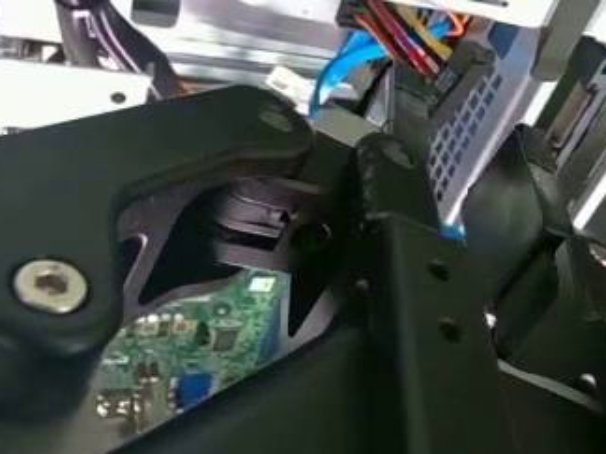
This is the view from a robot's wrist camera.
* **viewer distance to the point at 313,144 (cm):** 11.8
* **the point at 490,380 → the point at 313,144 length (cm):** 5.3
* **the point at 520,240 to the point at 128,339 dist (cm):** 37.2
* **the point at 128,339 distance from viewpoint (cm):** 47.0
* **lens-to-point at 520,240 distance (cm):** 13.4
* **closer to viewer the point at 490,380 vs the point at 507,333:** point at 490,380
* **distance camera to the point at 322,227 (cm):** 12.2
